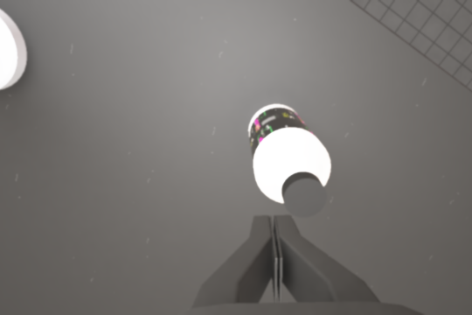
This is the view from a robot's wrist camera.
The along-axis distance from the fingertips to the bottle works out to 10.5 centimeters.
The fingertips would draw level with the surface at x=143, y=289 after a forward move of 23.9 centimeters.
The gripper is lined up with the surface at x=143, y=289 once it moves 15.2 centimeters to the left and 24.6 centimeters down.
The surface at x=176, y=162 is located 26.5 centimeters from the end effector's fingertips.
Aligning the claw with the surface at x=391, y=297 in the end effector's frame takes 19.8 centimeters to the right and 27.0 centimeters down.
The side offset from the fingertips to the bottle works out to 2.0 centimeters to the right.
